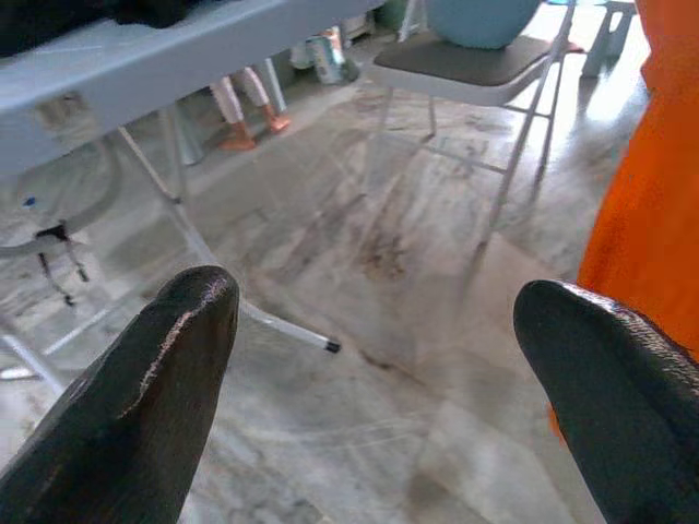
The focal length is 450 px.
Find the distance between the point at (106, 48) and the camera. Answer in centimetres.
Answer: Approx. 37.9cm.
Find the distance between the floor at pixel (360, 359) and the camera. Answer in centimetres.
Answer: Approx. 98.4cm.
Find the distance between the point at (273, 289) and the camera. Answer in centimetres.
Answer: Approx. 115.1cm.
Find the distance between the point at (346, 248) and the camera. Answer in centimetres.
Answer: Approx. 122.8cm.
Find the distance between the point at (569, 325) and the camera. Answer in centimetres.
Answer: Approx. 8.3cm.
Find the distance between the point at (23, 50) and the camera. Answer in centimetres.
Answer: Approx. 39.7cm.
